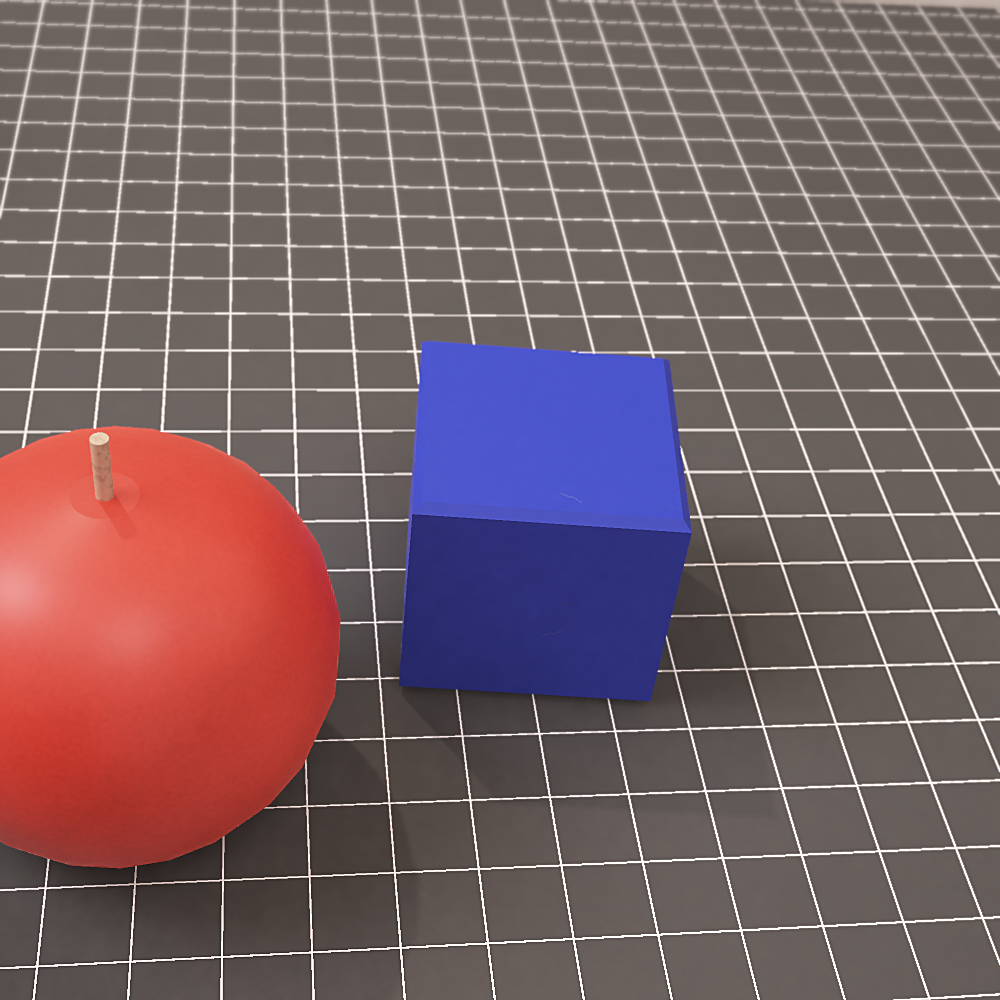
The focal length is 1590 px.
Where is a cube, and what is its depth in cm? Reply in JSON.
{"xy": [542, 522], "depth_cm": 24.6}
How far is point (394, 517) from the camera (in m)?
0.305
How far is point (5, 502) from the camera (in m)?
0.215
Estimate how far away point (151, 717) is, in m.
0.206
